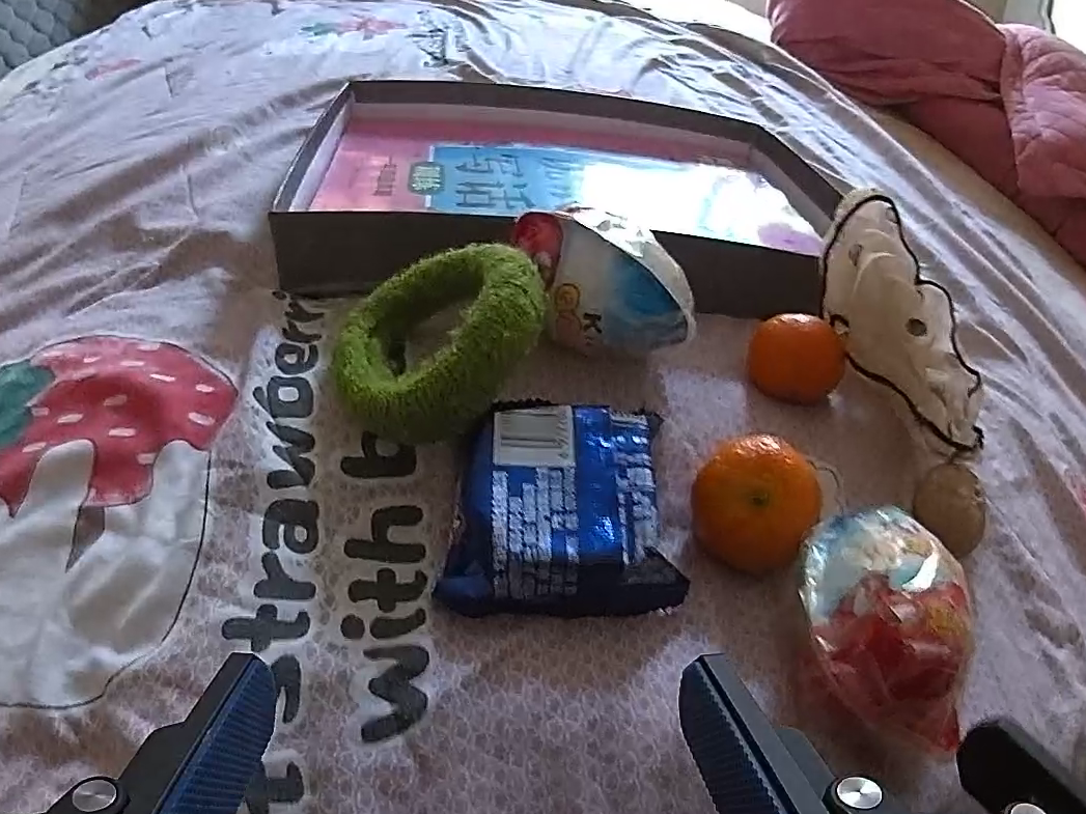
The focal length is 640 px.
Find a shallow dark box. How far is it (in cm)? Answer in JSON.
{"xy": [370, 240], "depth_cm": 23.4}
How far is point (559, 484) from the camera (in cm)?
16.7
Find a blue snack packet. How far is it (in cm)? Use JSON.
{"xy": [562, 509], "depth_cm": 16.3}
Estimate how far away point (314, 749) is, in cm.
13.7
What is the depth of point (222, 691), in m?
0.098
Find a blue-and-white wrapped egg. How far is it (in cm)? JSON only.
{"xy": [614, 286], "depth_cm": 18.9}
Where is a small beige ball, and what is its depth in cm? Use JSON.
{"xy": [948, 509], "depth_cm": 17.7}
